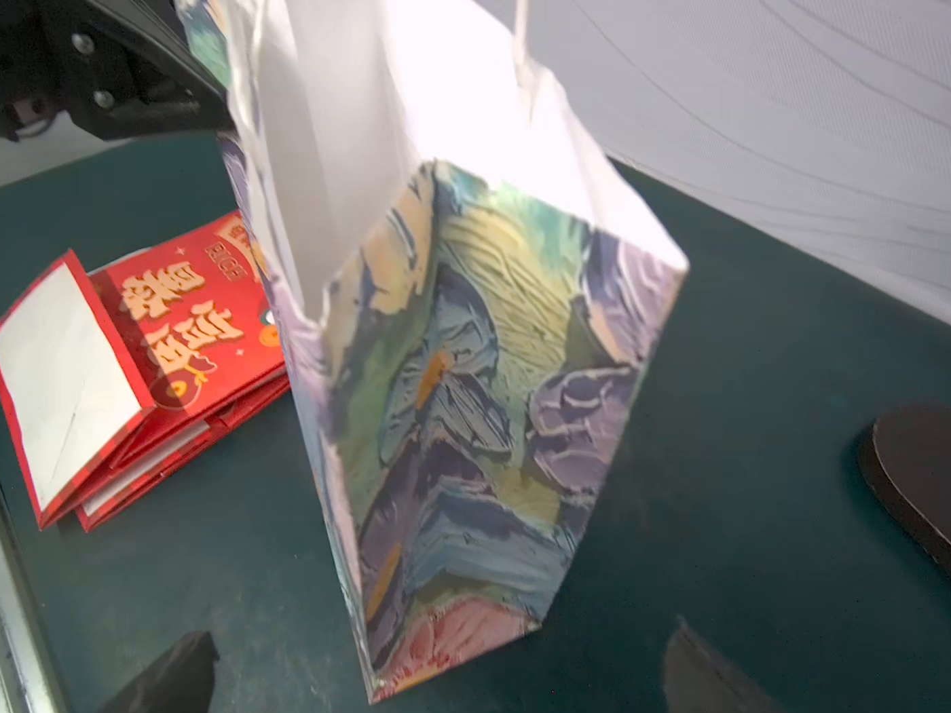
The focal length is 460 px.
tool tip to the bag near [474, 273]: 79 millimetres
